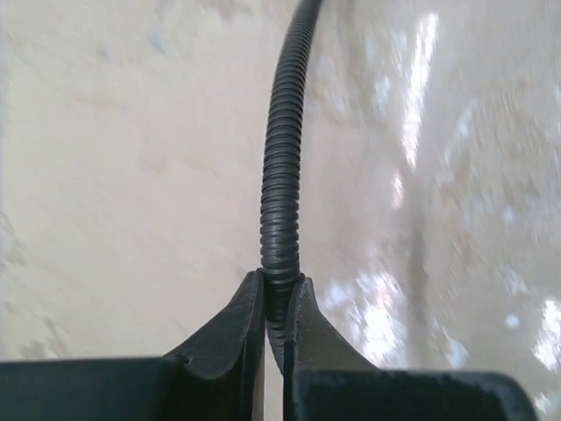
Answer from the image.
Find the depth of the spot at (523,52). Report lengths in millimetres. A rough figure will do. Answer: Approximately 251 mm
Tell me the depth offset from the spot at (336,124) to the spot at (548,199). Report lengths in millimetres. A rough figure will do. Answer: Approximately -60 mm
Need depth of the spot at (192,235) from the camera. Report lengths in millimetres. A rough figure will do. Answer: Approximately 382 mm
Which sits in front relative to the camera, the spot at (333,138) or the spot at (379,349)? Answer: The spot at (379,349)
